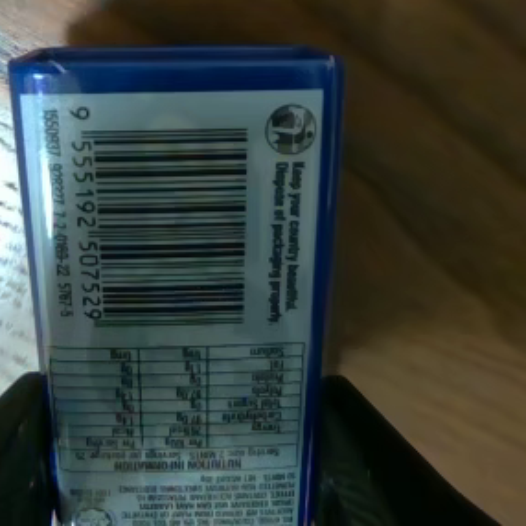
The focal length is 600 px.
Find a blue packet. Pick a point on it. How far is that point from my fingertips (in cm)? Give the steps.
Where the fingertips would meet: at (173, 407), depth ≈ 9.5 cm
Blue packet: at (177, 138), depth ≈ 6.8 cm
Forward = object depth − fingertip depth = 6.8 − 9.5 = -2.7 cm
Right of the fingertips ≈ 0.1 cm
Down from the fingertips ≈ -4.0 cm
Straight-line distance = √(forward² + right² + down²) = √((-2.7)² + 0.1² + (-4.0)²) = 4.8 cm
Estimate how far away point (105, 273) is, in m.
0.073
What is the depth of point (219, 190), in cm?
7.0
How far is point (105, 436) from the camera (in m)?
0.080
